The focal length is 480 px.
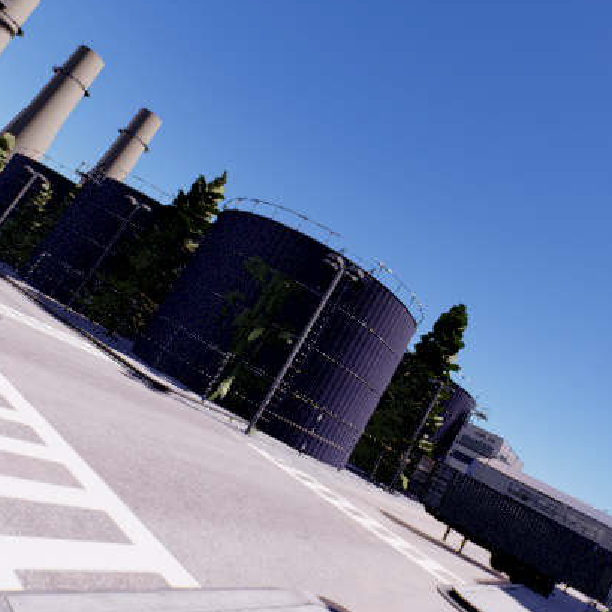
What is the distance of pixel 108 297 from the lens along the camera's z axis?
3774 centimetres

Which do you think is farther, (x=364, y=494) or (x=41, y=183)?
(x=41, y=183)

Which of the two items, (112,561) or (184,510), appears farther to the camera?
(184,510)

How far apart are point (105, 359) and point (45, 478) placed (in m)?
17.2

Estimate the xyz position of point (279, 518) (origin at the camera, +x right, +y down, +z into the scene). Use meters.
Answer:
(-0.64, 5.24, 11.70)

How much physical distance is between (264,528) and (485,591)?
1046 centimetres

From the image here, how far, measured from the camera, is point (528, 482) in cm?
6923

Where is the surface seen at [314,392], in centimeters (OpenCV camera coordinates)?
(62, 562, 3060)

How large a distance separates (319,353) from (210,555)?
2349 centimetres

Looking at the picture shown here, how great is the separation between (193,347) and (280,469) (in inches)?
517

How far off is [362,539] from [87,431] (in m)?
9.14

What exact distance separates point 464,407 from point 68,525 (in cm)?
4846

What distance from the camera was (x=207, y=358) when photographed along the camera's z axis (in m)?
30.1

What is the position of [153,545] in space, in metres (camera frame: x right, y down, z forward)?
(-2.07, 3.29, 6.60)

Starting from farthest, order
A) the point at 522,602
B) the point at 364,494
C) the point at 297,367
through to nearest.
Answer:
1. the point at 297,367
2. the point at 364,494
3. the point at 522,602

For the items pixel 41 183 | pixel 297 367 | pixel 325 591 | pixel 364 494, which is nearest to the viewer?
pixel 325 591

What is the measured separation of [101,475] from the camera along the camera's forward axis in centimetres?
814

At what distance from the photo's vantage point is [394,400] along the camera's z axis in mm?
41946

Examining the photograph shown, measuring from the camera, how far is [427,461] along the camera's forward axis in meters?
26.1

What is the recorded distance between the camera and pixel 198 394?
28.8 metres

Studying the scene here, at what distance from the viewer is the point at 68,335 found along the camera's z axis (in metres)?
24.2

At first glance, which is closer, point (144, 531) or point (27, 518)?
point (27, 518)

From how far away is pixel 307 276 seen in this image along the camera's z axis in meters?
31.0
